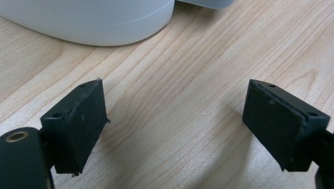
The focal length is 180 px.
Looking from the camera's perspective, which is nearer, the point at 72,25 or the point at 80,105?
the point at 80,105

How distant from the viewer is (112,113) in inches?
4.00

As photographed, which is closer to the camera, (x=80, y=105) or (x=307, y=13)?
(x=80, y=105)

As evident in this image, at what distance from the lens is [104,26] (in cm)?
10.3

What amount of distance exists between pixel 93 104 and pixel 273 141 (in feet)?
0.248

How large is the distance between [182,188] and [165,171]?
11mm

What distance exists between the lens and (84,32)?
0.107 meters

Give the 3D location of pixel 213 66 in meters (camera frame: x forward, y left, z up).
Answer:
(0.118, -0.030, 0.018)

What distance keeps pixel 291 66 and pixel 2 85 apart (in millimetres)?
180

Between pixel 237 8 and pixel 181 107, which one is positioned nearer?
pixel 181 107

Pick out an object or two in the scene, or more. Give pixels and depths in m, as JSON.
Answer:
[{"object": "bin", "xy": [89, 20], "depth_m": 0.099}]

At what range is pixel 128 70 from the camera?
11.4 centimetres

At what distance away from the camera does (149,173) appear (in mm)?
89

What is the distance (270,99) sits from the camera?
0.071 m

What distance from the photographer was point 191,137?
0.321ft

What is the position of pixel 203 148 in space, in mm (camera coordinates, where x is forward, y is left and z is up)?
(96, -19, -28)

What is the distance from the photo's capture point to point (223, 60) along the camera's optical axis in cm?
12.0

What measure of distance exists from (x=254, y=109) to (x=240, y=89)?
30 millimetres
